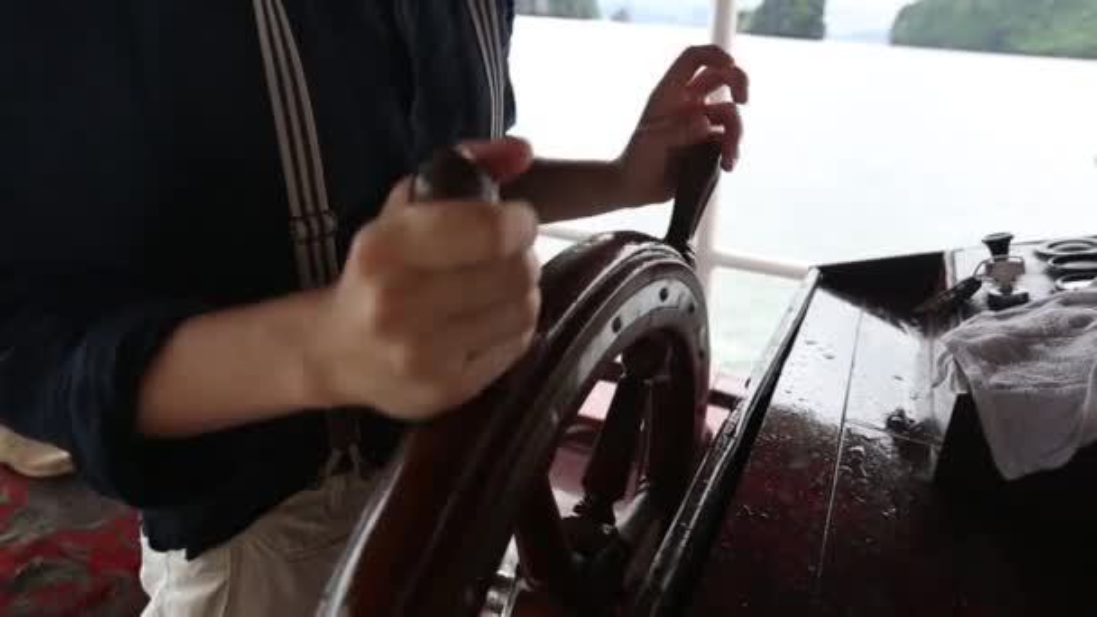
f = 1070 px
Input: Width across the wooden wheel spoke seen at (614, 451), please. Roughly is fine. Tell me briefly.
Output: Maybe 5 cm.
